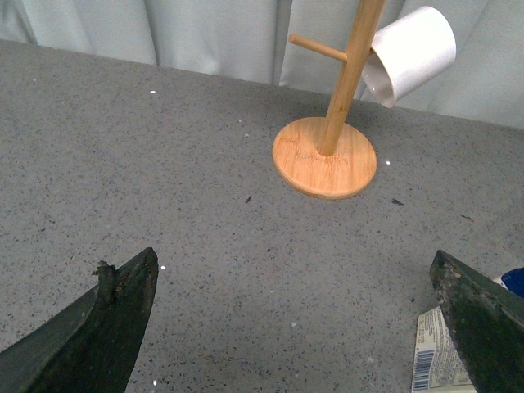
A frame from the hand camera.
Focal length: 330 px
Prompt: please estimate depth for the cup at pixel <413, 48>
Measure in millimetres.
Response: 292mm, roughly.

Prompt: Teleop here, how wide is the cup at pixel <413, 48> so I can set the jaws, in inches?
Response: Just about 2.5in.

